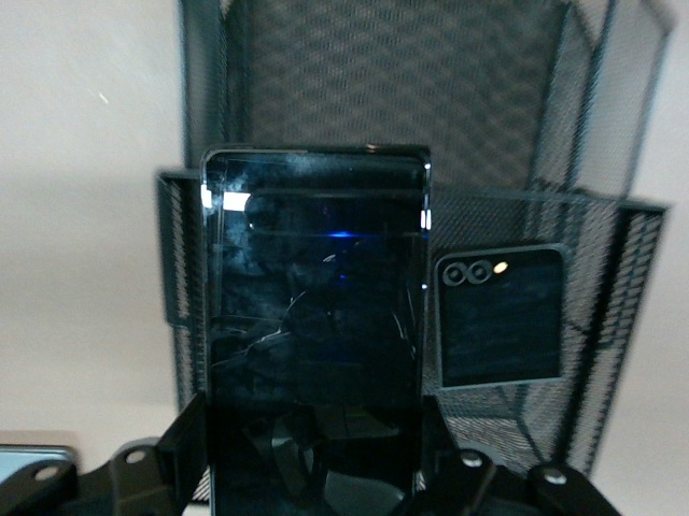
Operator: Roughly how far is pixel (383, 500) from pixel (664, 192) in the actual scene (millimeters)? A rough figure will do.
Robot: 369mm
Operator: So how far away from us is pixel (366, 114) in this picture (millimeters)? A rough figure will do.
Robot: 330mm
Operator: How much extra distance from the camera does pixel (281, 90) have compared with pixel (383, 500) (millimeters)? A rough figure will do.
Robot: 189mm
